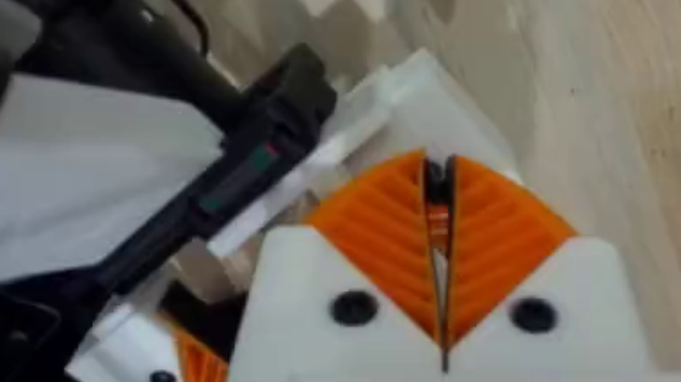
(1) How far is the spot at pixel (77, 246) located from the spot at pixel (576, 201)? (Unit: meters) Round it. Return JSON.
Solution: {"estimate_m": 0.31}
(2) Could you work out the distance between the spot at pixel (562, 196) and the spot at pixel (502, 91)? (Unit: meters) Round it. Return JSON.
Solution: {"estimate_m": 0.08}
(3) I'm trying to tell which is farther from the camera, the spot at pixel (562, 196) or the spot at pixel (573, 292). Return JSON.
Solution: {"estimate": "spot at pixel (562, 196)"}
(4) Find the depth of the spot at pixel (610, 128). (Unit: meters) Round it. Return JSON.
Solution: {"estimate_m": 0.38}
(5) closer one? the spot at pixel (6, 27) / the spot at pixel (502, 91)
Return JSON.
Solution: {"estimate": "spot at pixel (6, 27)"}
